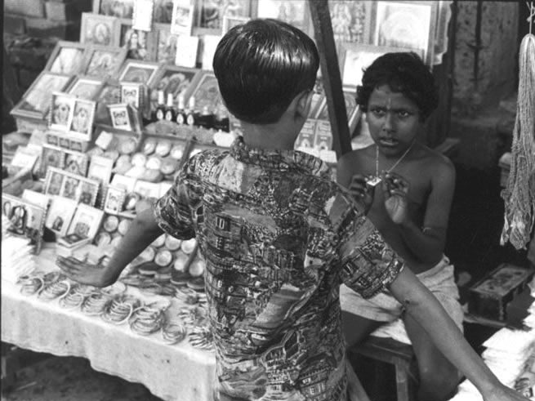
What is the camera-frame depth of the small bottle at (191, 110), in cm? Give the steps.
Opposite edges: (191, 95), (190, 125)
Physical size across the view: about 15.7 cm
Size in pixels = sqrt((191 - 190)^2 + (125 - 95)^2) = 30 px
Focal length: about 830 px
Depth = focal length * physical size / size in pixels = 830 * 15.7 / 30 = 434.4 cm
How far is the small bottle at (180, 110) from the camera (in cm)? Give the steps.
Opposite edges: (180, 93), (180, 123)
Physical size across the view: about 16.2 cm
Size in pixels = 123 - 93 = 30 px
Depth = focal length * physical size / size in pixels = 830 * 16.2 / 30 = 448.2 cm
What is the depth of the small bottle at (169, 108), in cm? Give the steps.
Opposite edges: (171, 92), (168, 121)
Physical size across the view: about 15.0 cm
Size in pixels = sqrt((171 - 168)^2 + (121 - 92)^2) = 29 px
Depth = focal length * physical size / size in pixels = 830 * 15.0 / 29 = 429.3 cm
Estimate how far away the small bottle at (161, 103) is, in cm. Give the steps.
Opposite edges: (162, 90), (160, 120)
Physical size across the view: about 15.8 cm
Size in pixels = sqrt((162 - 160)^2 + (120 - 90)^2) = 30 px
Depth = focal length * physical size / size in pixels = 830 * 15.8 / 30 = 437.1 cm
